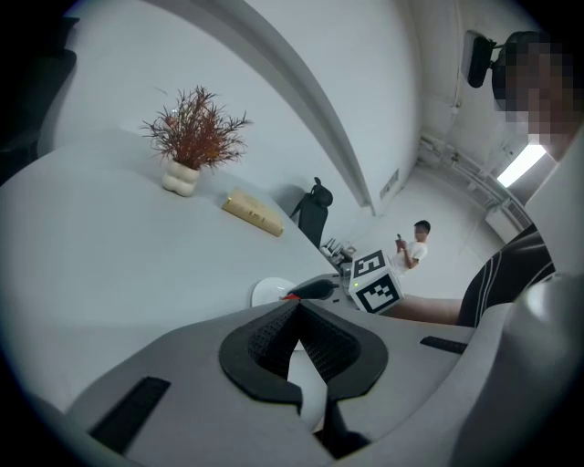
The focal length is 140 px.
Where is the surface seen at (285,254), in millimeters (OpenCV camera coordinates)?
(-30, 70, 428)

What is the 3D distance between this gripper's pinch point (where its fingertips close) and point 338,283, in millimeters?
159

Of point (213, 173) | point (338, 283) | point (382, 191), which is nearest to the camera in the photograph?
point (338, 283)

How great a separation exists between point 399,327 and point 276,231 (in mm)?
453

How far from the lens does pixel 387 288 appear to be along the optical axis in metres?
0.158

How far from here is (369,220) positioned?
2.680 meters

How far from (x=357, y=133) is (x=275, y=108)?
679mm

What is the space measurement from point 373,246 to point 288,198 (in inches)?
87.64

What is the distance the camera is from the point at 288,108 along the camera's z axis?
69.0 centimetres

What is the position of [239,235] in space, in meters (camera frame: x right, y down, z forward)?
(-0.146, 0.008, 0.350)

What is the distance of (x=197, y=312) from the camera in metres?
0.143

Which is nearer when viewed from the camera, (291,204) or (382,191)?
(291,204)

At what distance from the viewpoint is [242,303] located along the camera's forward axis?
0.659 ft

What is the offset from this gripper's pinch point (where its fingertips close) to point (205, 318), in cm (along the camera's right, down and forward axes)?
(-12.4, 5.9, 3.4)

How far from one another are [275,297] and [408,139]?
8.151ft

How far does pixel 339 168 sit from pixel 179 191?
1400 millimetres

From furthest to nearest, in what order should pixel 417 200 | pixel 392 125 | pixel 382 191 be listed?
pixel 417 200, pixel 382 191, pixel 392 125

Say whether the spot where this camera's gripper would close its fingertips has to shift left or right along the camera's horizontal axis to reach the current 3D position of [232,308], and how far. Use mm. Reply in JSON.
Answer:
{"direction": "left", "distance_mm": 102}

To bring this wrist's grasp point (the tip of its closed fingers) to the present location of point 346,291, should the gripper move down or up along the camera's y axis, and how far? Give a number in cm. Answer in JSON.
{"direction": "down", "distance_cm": 4.2}

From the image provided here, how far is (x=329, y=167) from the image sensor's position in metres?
1.235

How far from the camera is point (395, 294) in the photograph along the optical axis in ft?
0.515

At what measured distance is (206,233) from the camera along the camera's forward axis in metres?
0.271

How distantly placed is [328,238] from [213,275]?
2.168m

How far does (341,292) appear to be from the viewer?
21.9 centimetres

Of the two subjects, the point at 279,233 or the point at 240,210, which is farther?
the point at 279,233

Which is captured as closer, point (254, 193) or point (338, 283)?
point (338, 283)

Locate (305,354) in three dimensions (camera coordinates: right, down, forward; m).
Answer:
(0.017, 0.200, 0.183)
